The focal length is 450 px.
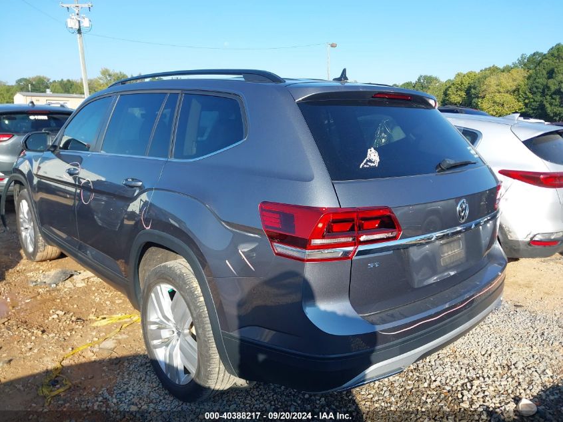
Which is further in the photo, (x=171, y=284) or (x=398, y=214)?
(x=171, y=284)

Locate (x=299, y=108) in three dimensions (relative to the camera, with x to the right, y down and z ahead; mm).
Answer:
(89, -497, 2170)

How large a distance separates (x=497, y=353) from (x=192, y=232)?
238 cm

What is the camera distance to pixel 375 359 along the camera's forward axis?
1960 millimetres

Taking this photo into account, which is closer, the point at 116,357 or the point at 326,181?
the point at 326,181

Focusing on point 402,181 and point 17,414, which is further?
point 17,414

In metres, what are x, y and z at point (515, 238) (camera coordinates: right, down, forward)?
(2.11, 0.25, 4.06)

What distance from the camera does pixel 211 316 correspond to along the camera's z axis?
224 centimetres

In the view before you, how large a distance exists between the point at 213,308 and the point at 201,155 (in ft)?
2.74

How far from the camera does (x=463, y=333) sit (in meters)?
2.39

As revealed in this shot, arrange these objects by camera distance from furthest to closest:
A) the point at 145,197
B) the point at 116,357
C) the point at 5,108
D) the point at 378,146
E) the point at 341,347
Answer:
the point at 5,108 → the point at 116,357 → the point at 145,197 → the point at 378,146 → the point at 341,347

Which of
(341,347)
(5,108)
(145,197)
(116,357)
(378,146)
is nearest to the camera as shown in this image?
(341,347)

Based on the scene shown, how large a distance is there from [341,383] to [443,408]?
1.03 metres

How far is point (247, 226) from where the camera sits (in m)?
2.03

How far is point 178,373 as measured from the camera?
2625 mm

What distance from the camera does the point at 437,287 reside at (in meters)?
2.25

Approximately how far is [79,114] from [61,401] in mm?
2469

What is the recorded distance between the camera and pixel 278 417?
256 centimetres

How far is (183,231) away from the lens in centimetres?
233

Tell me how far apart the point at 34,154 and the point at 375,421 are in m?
4.01

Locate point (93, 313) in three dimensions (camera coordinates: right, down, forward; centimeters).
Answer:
(-161, 88, 385)

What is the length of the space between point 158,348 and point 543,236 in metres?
3.37

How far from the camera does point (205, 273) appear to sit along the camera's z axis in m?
2.23
